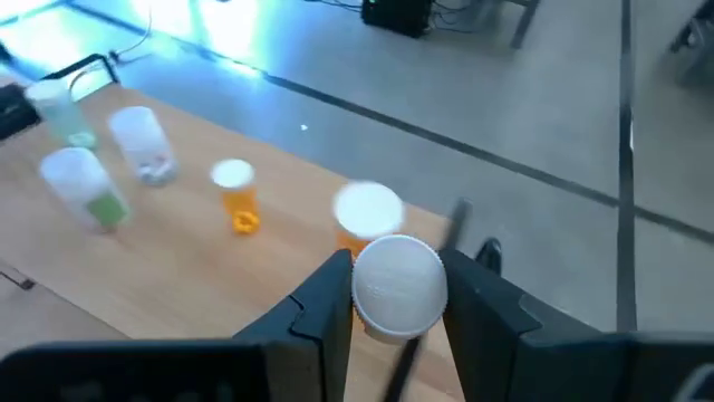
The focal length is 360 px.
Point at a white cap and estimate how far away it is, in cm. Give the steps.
Position in the image: (399, 284)
Opposite edges: (355, 305), (443, 267)
Apparent size = sqrt((443 - 355)^2 + (305 - 267)^2) = 96 px
Physical size ≈ 2.5 cm
Depth = focal length * physical size / apparent size = 360 * 2.5 / 96 = 9.4 cm
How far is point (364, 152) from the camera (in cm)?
164.3
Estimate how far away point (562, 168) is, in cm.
170.8
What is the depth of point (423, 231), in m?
0.30
